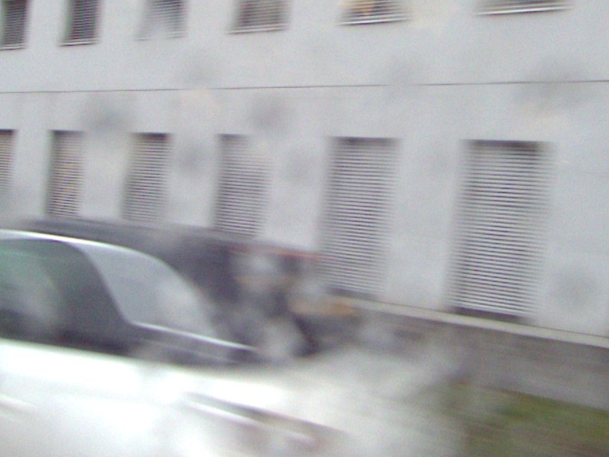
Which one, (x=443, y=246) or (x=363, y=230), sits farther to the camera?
(x=363, y=230)

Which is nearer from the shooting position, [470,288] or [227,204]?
[470,288]

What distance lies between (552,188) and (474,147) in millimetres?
1565

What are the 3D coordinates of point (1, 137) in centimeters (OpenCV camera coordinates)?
(-840, -240, 1864)

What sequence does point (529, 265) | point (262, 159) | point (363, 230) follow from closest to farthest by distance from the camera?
point (529, 265)
point (363, 230)
point (262, 159)

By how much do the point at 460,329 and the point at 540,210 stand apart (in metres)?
2.34

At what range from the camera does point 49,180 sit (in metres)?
17.4

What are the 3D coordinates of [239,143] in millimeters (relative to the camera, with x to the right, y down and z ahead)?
(-1408, -1727, 14641)

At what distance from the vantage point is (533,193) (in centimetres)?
1166

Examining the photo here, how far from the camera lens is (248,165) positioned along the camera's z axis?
14.6 metres

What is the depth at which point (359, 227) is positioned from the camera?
13.2 metres

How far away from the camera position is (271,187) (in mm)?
13947

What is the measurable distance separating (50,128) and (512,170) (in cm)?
1156

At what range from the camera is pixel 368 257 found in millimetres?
13000

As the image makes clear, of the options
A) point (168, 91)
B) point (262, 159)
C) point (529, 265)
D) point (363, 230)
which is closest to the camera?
point (529, 265)

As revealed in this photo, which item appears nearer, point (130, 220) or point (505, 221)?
point (505, 221)

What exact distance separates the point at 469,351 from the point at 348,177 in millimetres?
5362

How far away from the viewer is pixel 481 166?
480 inches

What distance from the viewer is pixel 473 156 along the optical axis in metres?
12.2

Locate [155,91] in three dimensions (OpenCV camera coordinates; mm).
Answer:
(-3452, -3028, 15710)

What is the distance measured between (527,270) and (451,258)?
50.3 inches

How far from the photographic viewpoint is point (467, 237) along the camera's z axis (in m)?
12.1

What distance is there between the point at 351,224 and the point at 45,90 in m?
9.38
